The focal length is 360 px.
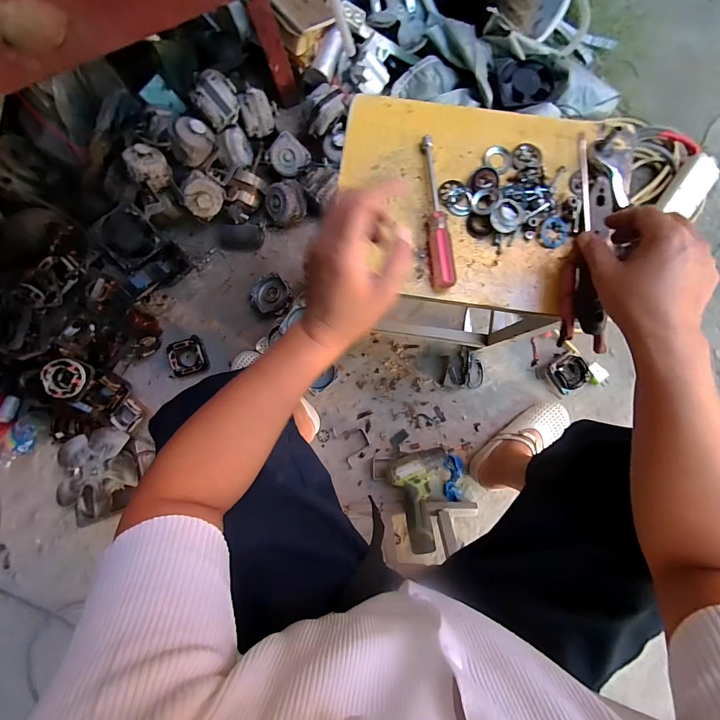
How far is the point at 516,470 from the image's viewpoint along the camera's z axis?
684mm

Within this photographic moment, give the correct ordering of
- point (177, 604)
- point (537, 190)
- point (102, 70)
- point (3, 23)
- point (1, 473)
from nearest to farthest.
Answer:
point (177, 604) → point (3, 23) → point (537, 190) → point (102, 70) → point (1, 473)

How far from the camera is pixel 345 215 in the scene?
270 mm

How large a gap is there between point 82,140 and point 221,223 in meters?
0.345

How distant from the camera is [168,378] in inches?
34.01

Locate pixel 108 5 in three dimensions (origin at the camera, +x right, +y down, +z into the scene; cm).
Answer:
(-20.4, -28.7, 29.0)

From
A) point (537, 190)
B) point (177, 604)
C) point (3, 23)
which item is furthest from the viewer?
point (537, 190)

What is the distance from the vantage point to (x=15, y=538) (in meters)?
0.848

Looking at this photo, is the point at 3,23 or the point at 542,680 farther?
the point at 3,23

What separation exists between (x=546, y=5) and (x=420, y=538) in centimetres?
113.3

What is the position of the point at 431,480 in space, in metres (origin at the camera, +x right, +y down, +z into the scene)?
(0.165, 0.276, 0.823)

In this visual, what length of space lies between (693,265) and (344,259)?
28.3 cm

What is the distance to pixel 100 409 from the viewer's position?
0.788 m

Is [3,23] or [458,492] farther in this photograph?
[458,492]

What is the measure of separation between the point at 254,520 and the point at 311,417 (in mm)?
430

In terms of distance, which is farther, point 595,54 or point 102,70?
point 595,54

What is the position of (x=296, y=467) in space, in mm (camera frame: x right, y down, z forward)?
(-78, 132, 439)

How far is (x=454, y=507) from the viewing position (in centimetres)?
80.8

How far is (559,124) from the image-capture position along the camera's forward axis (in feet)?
1.373

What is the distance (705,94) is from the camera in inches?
34.67

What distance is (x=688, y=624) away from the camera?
0.254 m

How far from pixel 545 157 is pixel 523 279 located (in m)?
0.147

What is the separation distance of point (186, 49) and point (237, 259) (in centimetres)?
49.2
